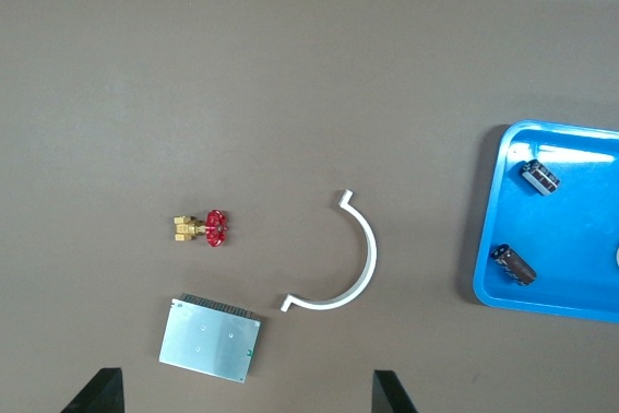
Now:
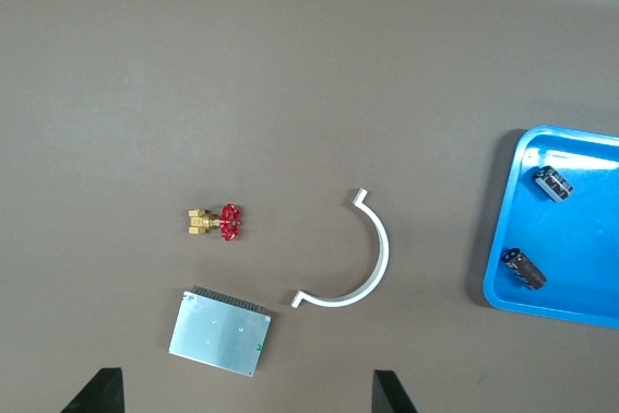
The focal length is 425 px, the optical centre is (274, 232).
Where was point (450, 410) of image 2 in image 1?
[445, 410]
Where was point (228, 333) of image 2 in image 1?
[218, 340]
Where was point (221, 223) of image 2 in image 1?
[206, 229]
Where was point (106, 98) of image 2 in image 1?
[88, 108]
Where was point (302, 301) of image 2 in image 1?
[292, 304]
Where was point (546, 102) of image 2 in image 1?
[529, 96]
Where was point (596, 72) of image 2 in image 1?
[578, 65]
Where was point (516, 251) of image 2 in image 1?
[505, 247]
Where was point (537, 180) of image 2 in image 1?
[524, 174]
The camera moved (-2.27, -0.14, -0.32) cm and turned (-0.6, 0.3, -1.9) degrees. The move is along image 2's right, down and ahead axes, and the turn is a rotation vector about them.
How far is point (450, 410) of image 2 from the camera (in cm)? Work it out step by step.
Same point in image 1: (445, 410)
Lens distortion: small
With the camera's turn undone = (445, 410) rotated by (0.6, -0.3, 1.9) degrees = (436, 410)
Shift in x = 436 - 450 = -14 px
Pixels from centre = 436 - 274 = 162 px
Depth = (focal length × move right - pixels from centre × move ahead) / shift = (425 × (-2.27) - 162 × (-0.32)) / (-14) = (-964.75 - (-51.84)) / (-14) = -912.91 / (-14) = 65.2 cm
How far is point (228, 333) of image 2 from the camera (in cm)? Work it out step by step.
Same point in image 1: (218, 340)
Lens distortion: small
With the camera's turn undone = (218, 340) rotated by (0.6, -0.3, 1.9) degrees = (212, 333)
Shift in x = 212 - 228 = -16 px
Pixels from centre = 212 - 274 = -62 px
Depth = (focal length × move right - pixels from centre × move ahead) / shift = (425 × (-2.27) - (-62) × (-0.32)) / (-16) = (-964.75 - 19.84) / (-16) = -984.59 / (-16) = 61.5 cm
